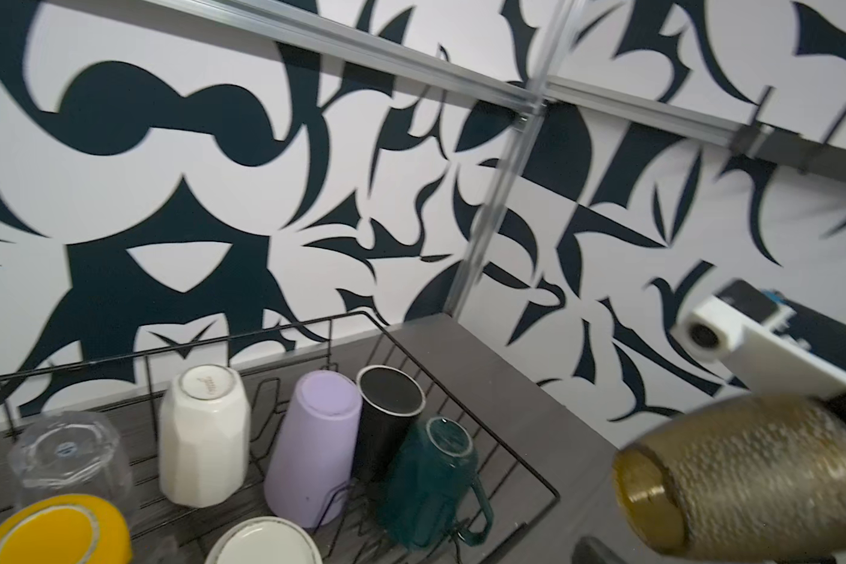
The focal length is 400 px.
With depth measured from the camera, does `depth(the yellow mug seen at (58,550)) < depth(the dark-green mug seen at (435,462))` hold?
=> yes
Does a tool sliding straight from the yellow mug seen at (58,550) to the dark-green mug seen at (435,462) move toward the image's left edge?
=> no
Consider two claims. First: the yellow mug seen at (58,550) is farther from the lens than the dark-green mug seen at (435,462). Second: the dark-green mug seen at (435,462) is farther from the lens than the yellow mug seen at (58,550). Which one is wrong, the first claim or the second claim?
=> the first claim
Rotating the picture 90 degrees counterclockwise, which would sit farther left, the yellow mug seen at (58,550) or the dark-green mug seen at (435,462)?
=> the dark-green mug
In the camera image, is it false that the yellow mug seen at (58,550) isn't on the dark-green mug seen at (435,462)'s right?
=> no
